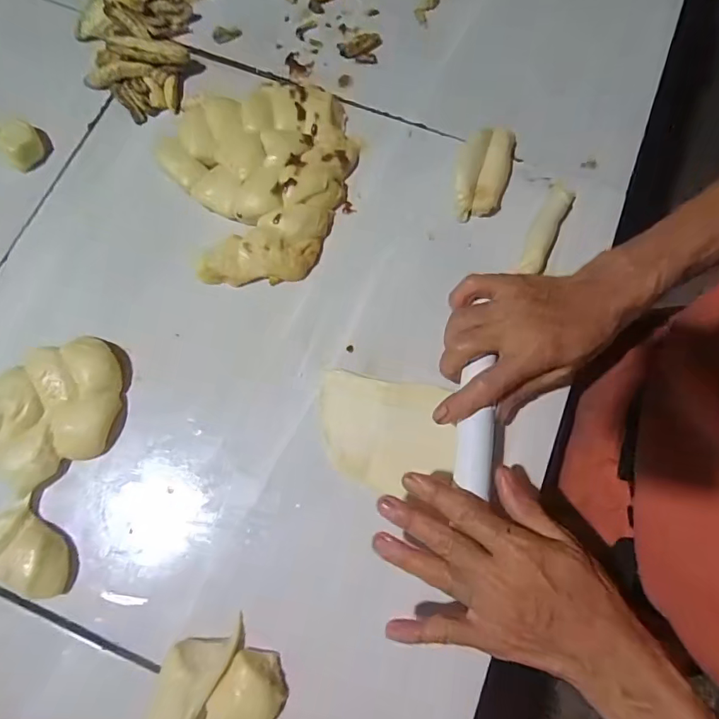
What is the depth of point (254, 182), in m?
0.40
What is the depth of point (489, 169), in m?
0.39
